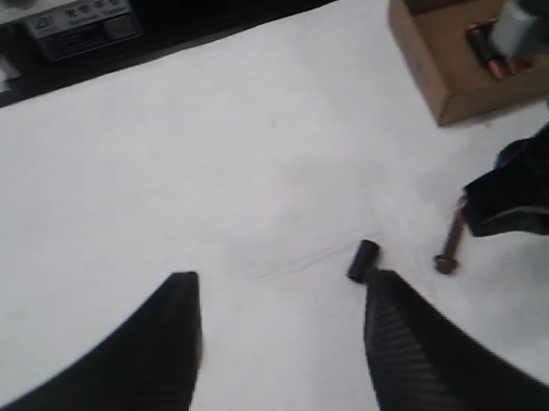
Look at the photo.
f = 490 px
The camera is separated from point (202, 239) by 19.1 in.
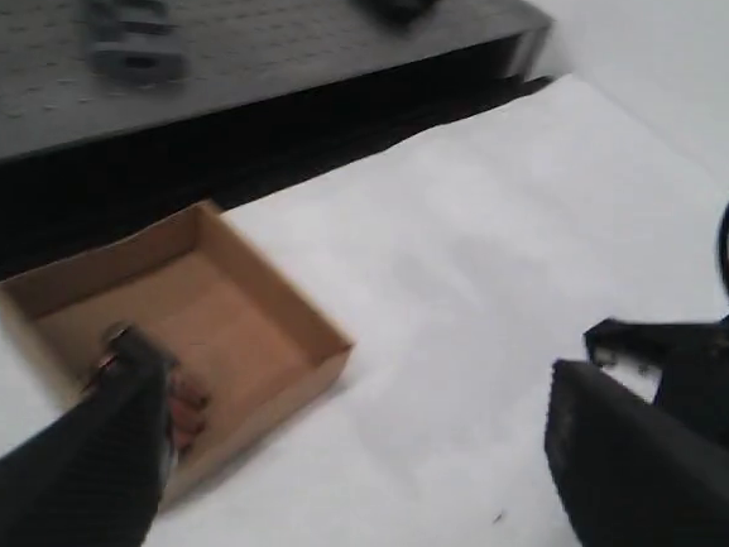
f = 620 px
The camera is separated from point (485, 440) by 17.1 in.
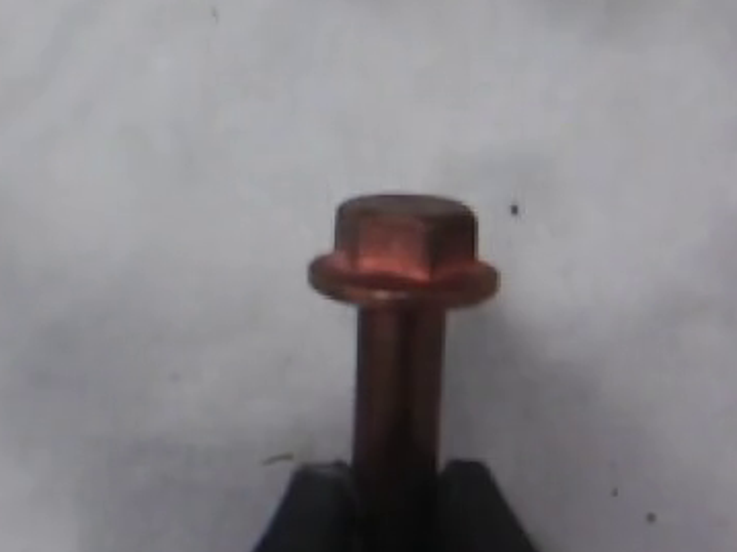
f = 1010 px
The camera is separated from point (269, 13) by 4.7 in.
